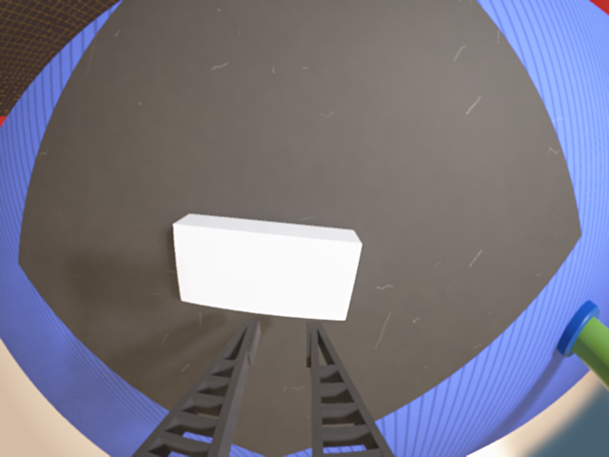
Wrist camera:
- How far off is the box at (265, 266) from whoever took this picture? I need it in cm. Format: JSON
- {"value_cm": 11.9}
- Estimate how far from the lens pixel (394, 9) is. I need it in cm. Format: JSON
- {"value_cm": 9.6}
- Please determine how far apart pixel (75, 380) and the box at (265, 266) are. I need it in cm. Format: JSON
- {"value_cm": 39.9}
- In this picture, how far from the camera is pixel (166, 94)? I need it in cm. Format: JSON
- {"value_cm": 11.1}
